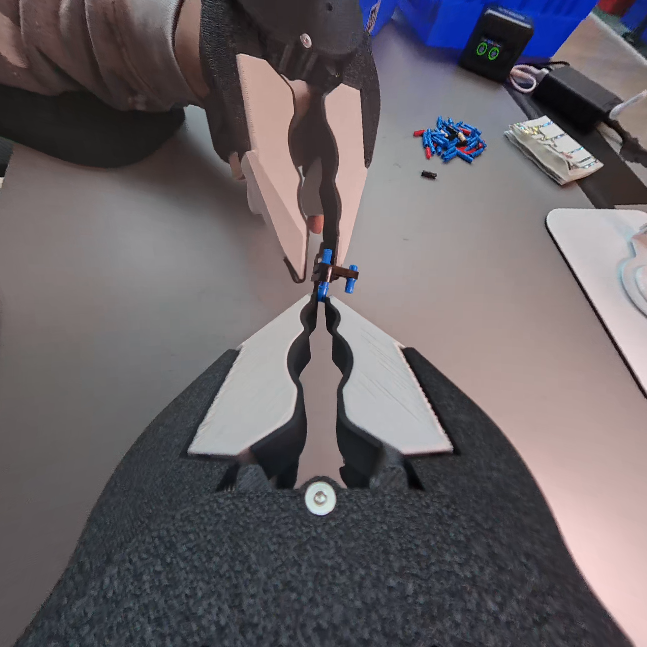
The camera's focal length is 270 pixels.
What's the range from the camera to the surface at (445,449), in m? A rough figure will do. 0.06
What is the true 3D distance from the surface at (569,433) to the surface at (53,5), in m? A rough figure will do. 0.46
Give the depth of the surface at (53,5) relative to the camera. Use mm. 178
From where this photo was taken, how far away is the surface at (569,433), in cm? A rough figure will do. 20
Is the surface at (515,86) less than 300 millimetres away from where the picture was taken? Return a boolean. False
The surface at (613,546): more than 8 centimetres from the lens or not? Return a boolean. True
